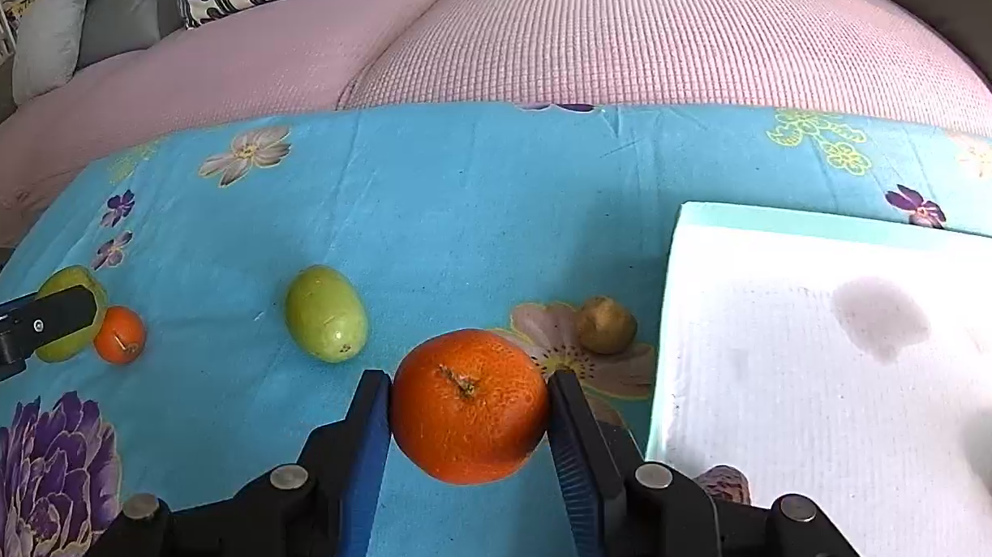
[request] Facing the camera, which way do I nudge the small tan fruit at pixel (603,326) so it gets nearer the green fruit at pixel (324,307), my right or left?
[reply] right
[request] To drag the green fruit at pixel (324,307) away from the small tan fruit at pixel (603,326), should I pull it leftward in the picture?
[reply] yes
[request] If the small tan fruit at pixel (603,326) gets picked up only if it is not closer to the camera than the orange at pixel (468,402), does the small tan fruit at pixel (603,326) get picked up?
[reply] yes
